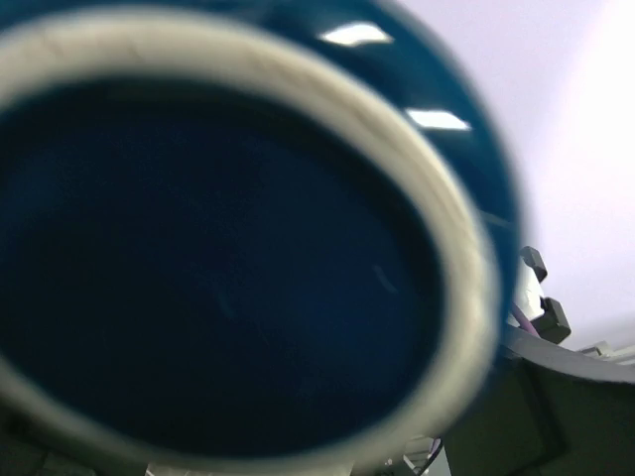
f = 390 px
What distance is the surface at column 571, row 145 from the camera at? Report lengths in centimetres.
About 63.7 cm.
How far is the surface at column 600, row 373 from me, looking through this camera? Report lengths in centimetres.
About 6.3 cm.
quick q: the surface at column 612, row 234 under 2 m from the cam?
Yes.
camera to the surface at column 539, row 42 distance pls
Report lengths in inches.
About 23.1 in.
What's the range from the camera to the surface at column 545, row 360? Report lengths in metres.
About 0.073 m.
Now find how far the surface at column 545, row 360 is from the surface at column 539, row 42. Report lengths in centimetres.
About 67.7 cm.
